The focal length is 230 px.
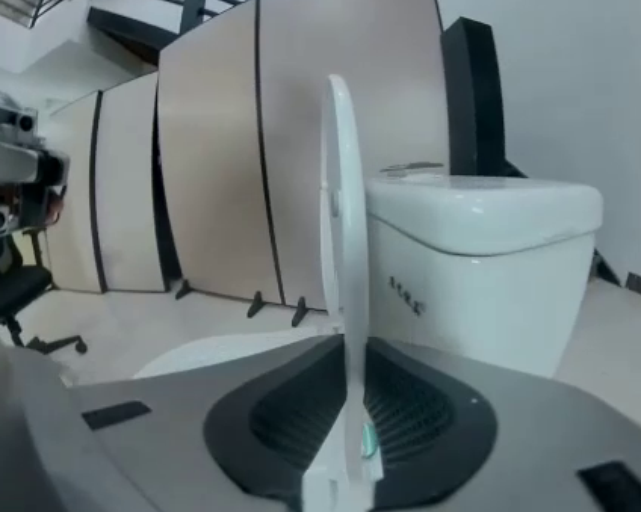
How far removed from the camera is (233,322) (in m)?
1.271

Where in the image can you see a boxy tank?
(486, 249)

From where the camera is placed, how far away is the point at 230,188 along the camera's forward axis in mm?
1212

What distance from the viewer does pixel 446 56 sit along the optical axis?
1.929 ft

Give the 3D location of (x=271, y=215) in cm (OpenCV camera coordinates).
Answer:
(-25.6, -20.6, 117.0)

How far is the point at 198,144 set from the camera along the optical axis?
1.203 meters

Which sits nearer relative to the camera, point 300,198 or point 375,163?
point 375,163

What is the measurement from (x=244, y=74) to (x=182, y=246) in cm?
118.7

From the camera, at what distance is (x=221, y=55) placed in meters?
0.963

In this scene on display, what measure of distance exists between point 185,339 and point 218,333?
180 mm

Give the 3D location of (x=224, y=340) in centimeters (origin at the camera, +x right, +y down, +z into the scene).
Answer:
(-21.0, 18.5, 48.4)

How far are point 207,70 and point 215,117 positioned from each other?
12.21 inches

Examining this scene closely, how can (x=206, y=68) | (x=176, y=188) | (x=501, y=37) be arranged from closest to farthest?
(x=501, y=37)
(x=206, y=68)
(x=176, y=188)

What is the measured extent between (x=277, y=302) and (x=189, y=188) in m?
0.896

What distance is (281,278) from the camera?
4.213ft

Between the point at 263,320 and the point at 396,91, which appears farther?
the point at 263,320

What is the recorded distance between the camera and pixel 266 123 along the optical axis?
100.7cm

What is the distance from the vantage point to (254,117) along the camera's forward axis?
1.019 m
